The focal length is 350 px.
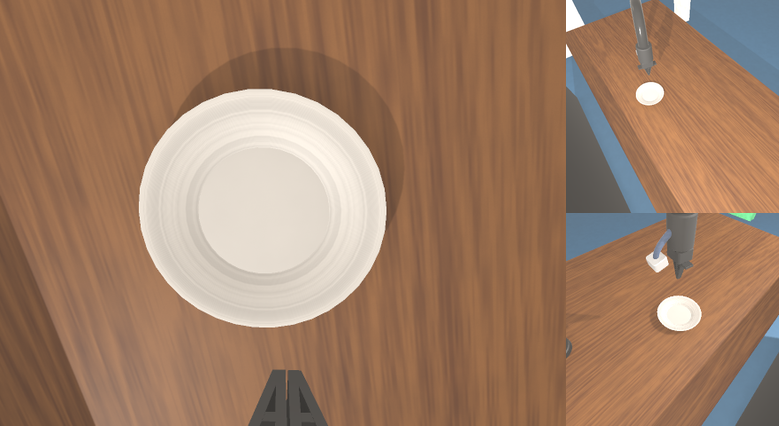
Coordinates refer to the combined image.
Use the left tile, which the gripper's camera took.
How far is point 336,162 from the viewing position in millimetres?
221

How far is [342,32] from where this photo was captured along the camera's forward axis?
21.0cm

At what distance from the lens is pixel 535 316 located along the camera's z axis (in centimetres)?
26.2

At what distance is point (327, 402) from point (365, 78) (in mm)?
252

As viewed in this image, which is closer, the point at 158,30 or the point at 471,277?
the point at 158,30

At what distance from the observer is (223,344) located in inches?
10.80

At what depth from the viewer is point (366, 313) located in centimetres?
26.4

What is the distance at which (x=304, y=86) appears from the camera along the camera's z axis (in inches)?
8.63

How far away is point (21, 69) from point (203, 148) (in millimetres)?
126

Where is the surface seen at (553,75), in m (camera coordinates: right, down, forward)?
(0.168, -0.085, 0.215)

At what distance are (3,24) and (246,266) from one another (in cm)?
21.5

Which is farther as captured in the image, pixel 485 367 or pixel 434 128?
pixel 485 367

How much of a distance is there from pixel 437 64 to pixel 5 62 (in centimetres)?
27.1

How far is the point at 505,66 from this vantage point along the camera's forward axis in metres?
0.214

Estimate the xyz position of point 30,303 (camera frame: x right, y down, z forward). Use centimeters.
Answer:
(-19.5, 6.9, 26.7)

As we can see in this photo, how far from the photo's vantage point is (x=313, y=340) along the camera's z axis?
0.272 m

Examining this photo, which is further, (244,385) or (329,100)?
(244,385)
